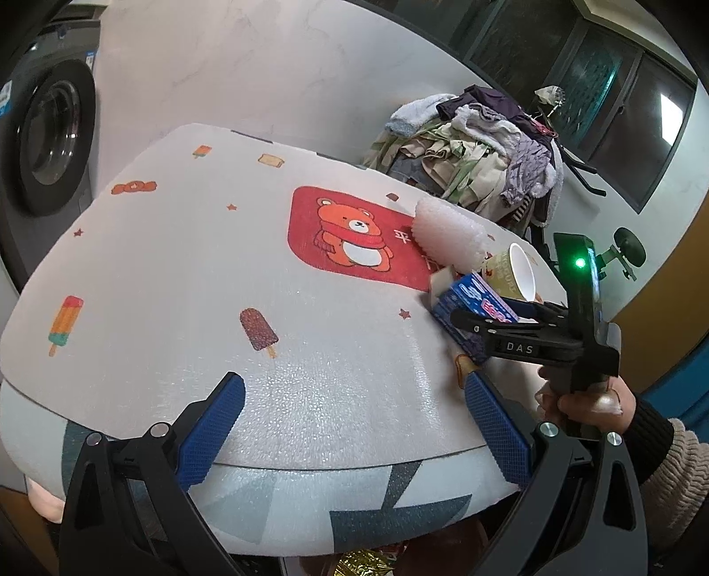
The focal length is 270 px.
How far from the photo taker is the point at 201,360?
0.157 meters

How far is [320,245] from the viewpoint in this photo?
286 mm

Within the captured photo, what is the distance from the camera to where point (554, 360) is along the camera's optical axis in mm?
165

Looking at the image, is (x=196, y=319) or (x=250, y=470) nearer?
(x=250, y=470)

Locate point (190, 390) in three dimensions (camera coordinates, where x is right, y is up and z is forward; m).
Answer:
(-0.101, -0.060, 0.141)

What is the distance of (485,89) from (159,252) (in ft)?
4.459

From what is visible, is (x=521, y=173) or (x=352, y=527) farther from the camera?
(x=521, y=173)

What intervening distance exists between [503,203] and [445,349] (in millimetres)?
799

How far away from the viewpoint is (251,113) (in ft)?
2.717

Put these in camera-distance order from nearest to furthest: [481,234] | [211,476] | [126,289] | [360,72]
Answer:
[211,476] < [126,289] < [481,234] < [360,72]

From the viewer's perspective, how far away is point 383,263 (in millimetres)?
309

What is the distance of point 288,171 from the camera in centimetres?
38.1

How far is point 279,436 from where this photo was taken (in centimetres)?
14.7

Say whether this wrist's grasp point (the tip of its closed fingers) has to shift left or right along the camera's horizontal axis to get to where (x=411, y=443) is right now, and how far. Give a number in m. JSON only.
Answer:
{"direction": "right", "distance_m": 0.044}

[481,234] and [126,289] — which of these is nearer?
[126,289]

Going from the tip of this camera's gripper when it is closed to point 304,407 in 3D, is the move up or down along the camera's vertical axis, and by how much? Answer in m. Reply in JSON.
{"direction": "down", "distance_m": 0.040}

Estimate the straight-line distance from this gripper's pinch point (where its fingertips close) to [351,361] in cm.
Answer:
7.6

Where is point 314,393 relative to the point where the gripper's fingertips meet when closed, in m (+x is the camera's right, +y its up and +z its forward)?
(-0.026, -0.033, 0.046)

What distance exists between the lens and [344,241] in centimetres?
30.9

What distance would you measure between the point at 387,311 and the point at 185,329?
0.177m

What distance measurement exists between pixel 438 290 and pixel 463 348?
0.215 ft

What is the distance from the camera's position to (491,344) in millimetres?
191

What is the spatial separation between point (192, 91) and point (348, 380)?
1.089m

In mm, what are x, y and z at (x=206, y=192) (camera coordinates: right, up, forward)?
(-169, 118, 269)

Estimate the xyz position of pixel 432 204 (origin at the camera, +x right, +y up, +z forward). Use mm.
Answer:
(110, 125, 352)

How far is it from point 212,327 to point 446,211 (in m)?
0.303

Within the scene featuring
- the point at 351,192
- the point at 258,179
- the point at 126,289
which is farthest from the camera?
the point at 351,192
